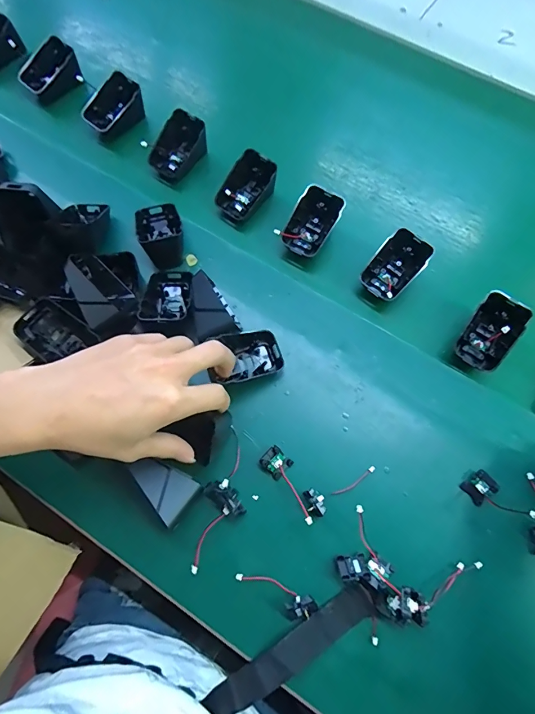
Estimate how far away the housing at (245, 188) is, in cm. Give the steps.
Opposite edges: (265, 157), (226, 221)
True size ≈ 8.1 cm
Apparent size = √((265 - 226)² + (221 - 157)²) = 75 px
Focal length ≈ 390 px
Depth = focal length · true size / apparent size = 390 · 8.1 / 75 = 42.1 cm
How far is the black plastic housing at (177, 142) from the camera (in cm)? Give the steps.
Opposite edges: (197, 117), (162, 181)
True size ≈ 8.1 cm
Apparent size = √((197 - 162)² + (181 - 117)²) = 73 px
Depth = focal length · true size / apparent size = 390 · 8.1 / 73 = 43.3 cm
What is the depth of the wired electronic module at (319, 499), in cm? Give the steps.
Opposite edges: (300, 498), (375, 470)
True size ≈ 6.7 cm
Apparent size = √((375 - 300)² + (498 - 470)²) = 80 px
Depth = focal length · true size / apparent size = 390 · 6.7 / 80 = 32.7 cm
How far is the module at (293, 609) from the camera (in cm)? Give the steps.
Opposite edges: (239, 573), (305, 619)
True size ≈ 6.3 cm
Apparent size = √((305 - 239)² + (619 - 573)²) = 80 px
Depth = focal length · true size / apparent size = 390 · 6.3 / 80 = 30.7 cm
